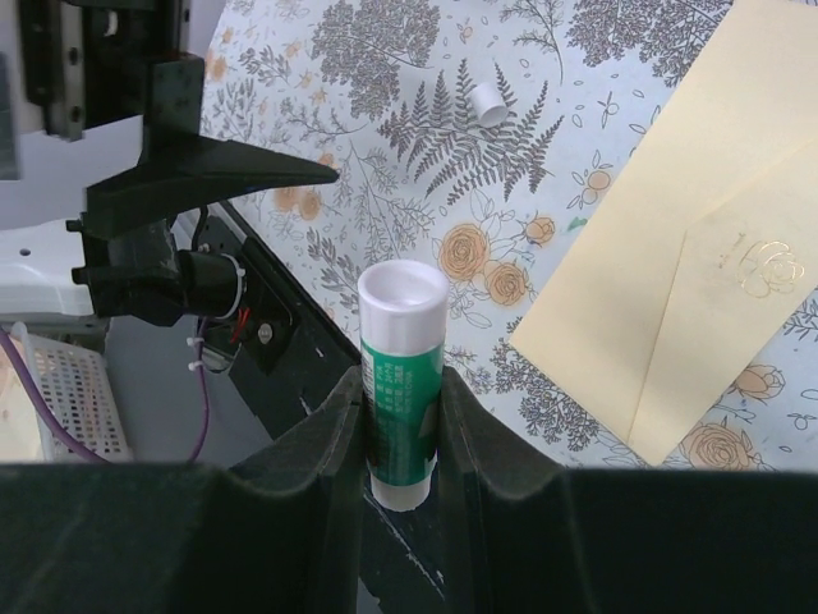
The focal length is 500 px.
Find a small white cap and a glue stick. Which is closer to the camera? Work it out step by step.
Small white cap: at (490, 108), depth ≈ 32.7 cm
Glue stick: at (401, 293), depth ≈ 10.5 cm
Compare the depths: 10.5 < 32.7
Closer: glue stick
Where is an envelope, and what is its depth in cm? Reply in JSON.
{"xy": [655, 312], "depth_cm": 26.4}
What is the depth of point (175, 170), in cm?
21.7
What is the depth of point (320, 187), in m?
0.446
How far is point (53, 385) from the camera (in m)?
0.627
